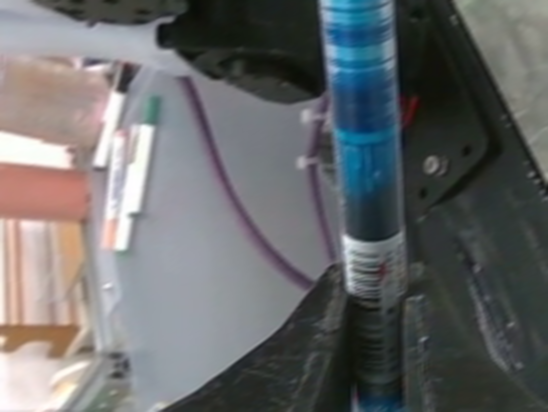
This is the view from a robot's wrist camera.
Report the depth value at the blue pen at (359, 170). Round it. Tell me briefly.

4 inches from the camera.

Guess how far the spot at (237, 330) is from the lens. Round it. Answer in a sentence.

Its depth is about 24 inches.

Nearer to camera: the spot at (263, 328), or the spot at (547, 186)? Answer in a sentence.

The closer one is the spot at (547, 186).

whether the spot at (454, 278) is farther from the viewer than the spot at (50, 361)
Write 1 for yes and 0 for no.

0

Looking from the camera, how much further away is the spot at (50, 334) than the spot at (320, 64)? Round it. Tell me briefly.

By about 76 inches.

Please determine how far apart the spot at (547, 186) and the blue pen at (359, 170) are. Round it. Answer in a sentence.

It's about 11 inches.

